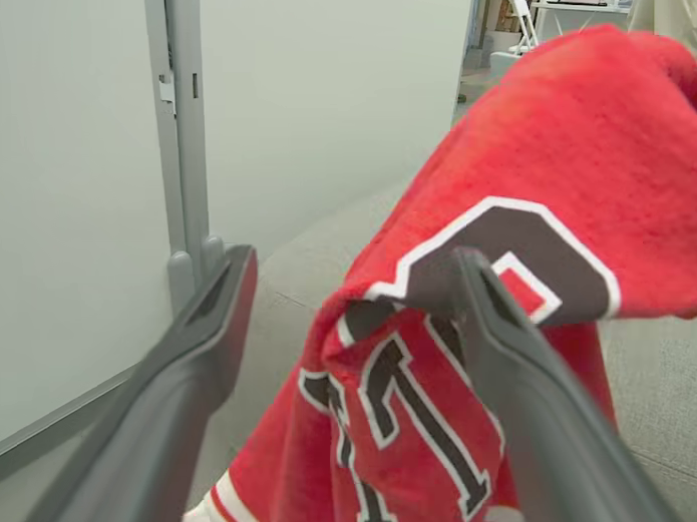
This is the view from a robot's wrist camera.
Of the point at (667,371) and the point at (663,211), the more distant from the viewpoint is the point at (667,371).
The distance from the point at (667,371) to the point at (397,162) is 0.947 meters.
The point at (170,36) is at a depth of 0.653 meters.
